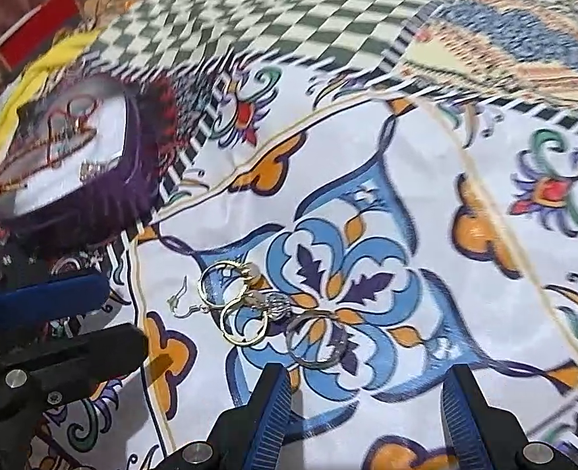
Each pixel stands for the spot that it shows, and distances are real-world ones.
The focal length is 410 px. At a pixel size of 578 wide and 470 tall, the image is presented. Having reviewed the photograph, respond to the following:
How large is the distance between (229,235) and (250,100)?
0.065 m

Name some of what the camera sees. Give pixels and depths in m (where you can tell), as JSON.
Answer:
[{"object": "tin", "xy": [72, 157], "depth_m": 0.190}, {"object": "rings", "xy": [243, 324]}]

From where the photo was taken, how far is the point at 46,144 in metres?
0.198

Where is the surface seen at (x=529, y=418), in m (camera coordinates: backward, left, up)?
(-0.101, -0.073, -0.057)

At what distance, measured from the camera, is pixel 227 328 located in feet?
0.490

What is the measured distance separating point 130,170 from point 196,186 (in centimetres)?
3.4

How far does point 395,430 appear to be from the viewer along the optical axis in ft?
0.385

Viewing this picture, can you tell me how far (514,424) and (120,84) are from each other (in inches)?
9.26

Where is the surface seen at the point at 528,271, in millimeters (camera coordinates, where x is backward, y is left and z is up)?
(-125, -84, -12)

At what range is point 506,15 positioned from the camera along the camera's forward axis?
241 millimetres

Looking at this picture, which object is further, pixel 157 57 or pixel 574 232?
pixel 157 57

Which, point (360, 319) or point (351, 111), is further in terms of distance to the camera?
point (351, 111)

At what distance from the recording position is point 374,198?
151mm

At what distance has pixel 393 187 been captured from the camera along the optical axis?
0.149 metres

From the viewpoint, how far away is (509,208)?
0.134m

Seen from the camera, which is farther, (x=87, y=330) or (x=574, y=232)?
(x=87, y=330)

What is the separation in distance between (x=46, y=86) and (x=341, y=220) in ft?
1.030

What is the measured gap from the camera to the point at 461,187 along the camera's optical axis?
0.142m
